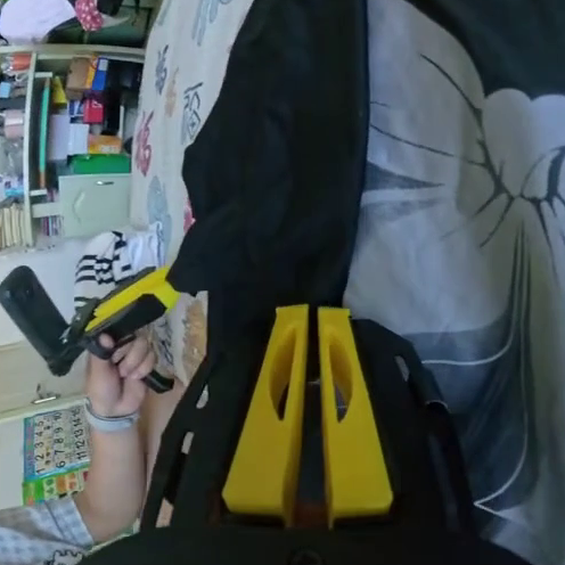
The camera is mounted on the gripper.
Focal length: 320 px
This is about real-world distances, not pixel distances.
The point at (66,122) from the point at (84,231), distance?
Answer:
about 0.80 meters
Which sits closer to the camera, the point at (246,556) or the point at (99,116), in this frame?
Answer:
the point at (246,556)
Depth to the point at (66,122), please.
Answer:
about 1.84 meters
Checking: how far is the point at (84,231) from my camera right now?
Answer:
about 2.00 meters
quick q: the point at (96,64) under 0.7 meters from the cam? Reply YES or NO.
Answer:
NO
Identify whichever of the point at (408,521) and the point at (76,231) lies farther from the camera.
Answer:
the point at (76,231)
